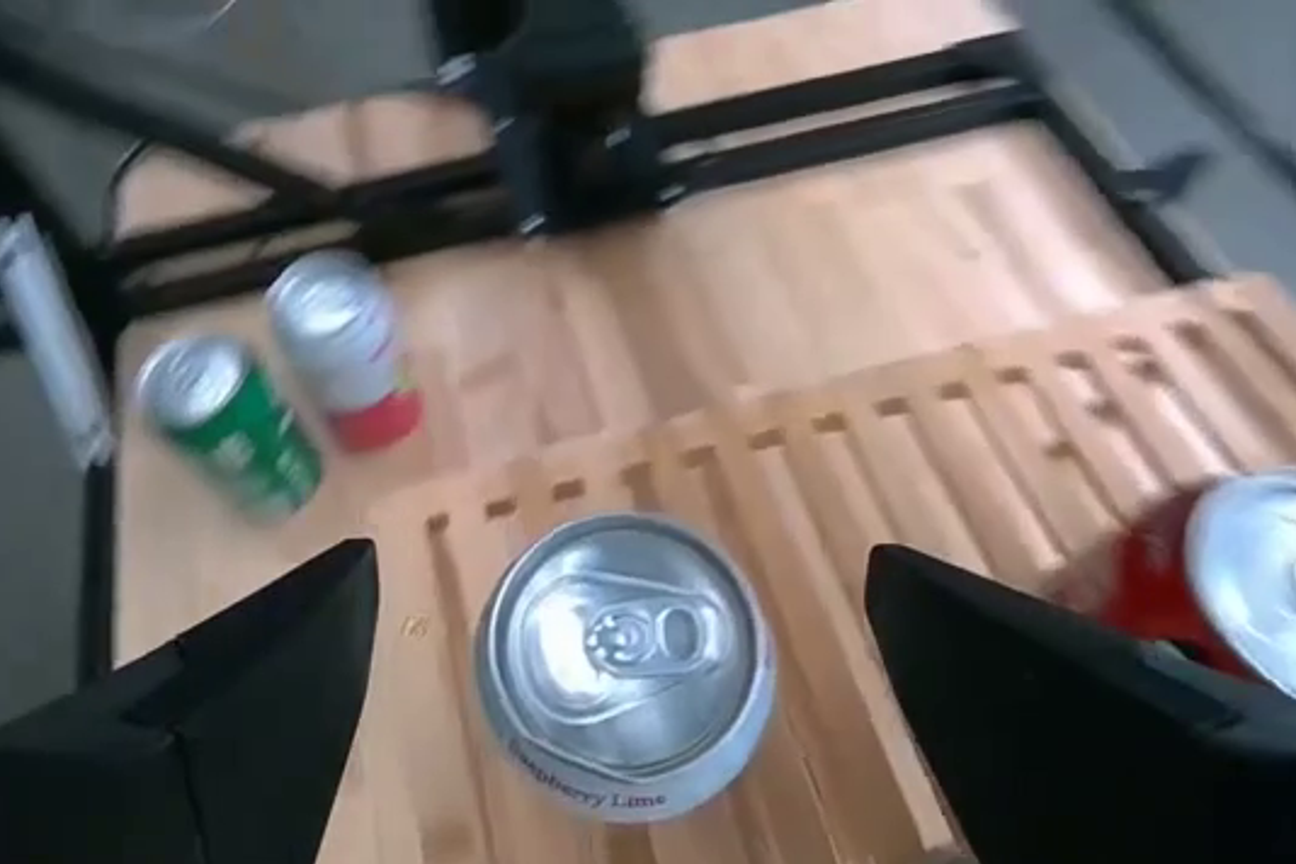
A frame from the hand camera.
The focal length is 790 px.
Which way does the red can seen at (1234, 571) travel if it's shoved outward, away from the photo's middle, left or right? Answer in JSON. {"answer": "right"}
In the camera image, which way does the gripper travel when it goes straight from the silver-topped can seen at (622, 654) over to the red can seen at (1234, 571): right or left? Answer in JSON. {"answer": "right"}
